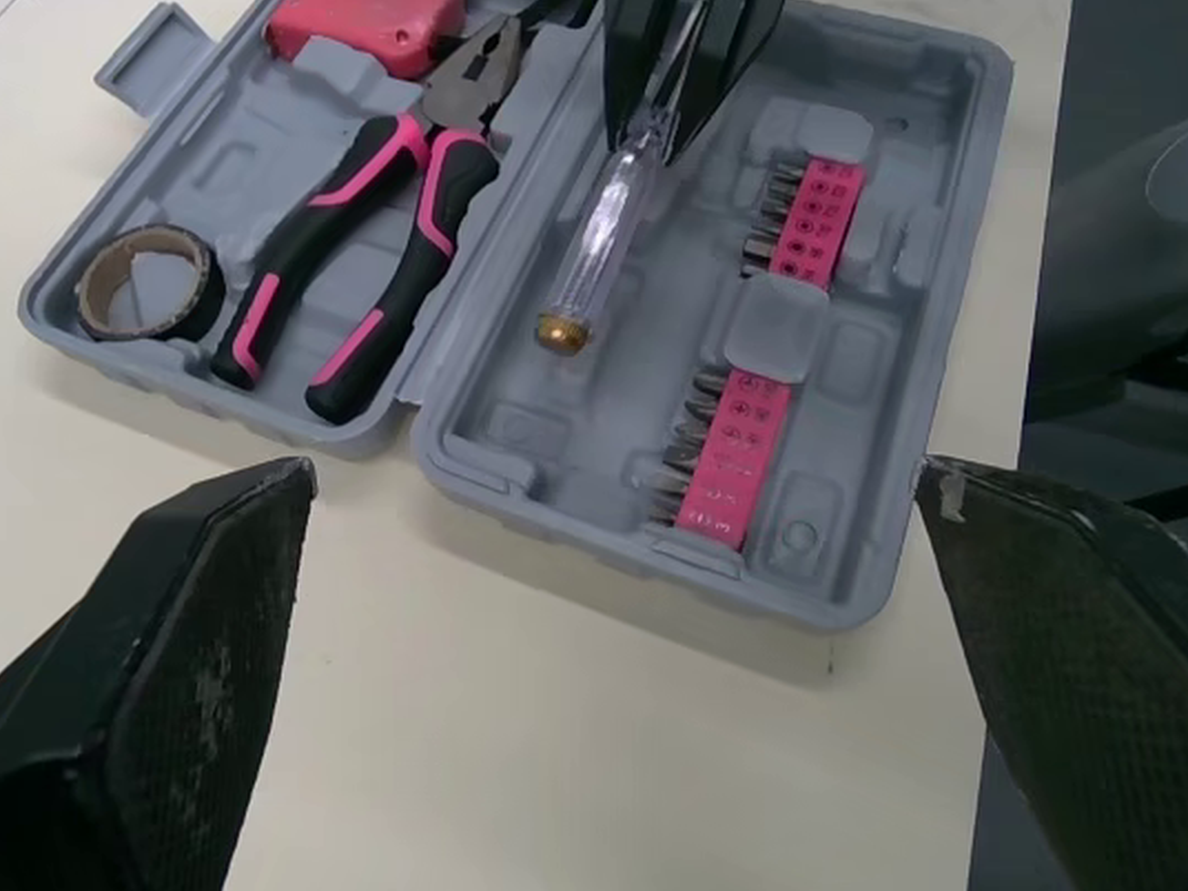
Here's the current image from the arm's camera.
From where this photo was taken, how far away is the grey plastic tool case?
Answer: 22.3 cm
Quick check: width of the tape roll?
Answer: 4.0 cm
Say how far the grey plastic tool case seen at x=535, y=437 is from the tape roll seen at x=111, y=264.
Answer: 13.8 cm
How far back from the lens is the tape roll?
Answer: 25.5 cm
